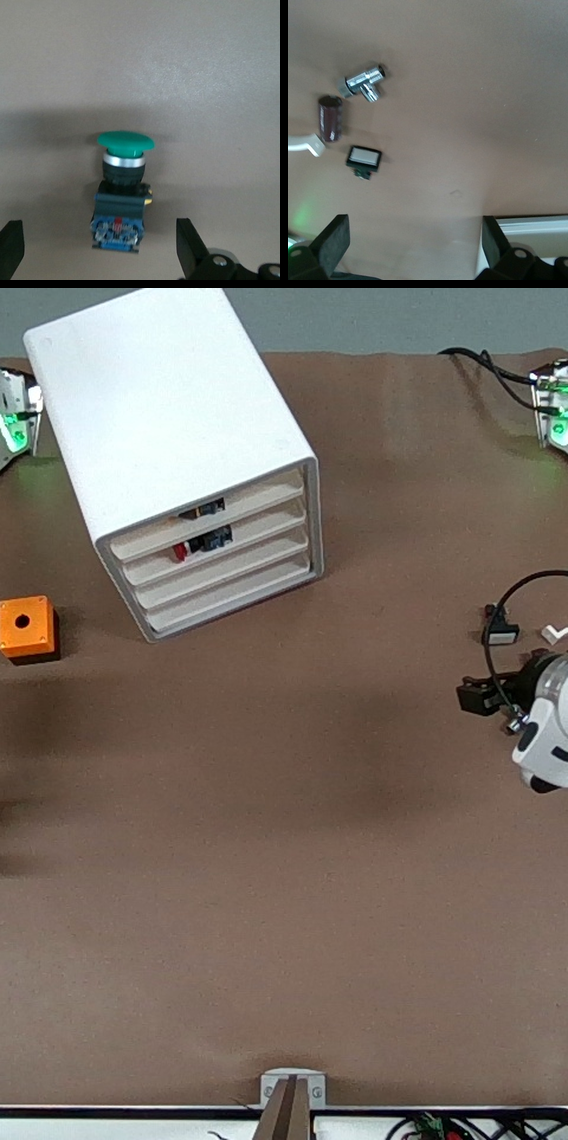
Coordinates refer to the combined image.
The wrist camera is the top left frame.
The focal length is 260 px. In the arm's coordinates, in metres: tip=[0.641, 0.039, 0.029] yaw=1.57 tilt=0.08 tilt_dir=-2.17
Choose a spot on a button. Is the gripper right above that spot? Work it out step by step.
Button: pixel (122, 188)
Spot straight below the gripper: (101, 217)
Error right in the image ≈ 0.014 m
Error up in the image ≈ 0.019 m
Image right, in the arm's axes = (cos(yaw), sin(yaw)) = (cos(1.57), sin(1.57)) = (0.001, 1.000)
Image up, in the arm's axes = (-sin(yaw), cos(yaw)) = (-1.000, 0.001)
Move = error right * image right + error up * image up = 0.014 * (0.001, 1.000) + 0.019 * (-1.000, 0.001) = (-0.019, 0.014) m
New position = tip + move = (0.641, 0.039) + (-0.019, 0.014) = (0.622, 0.053) m
Distance to move = sqrt((-0.019)^2 + 0.014^2) = 0.024 m
Lined up (within 0.02 m)? 0.024 >= 0.02, so no
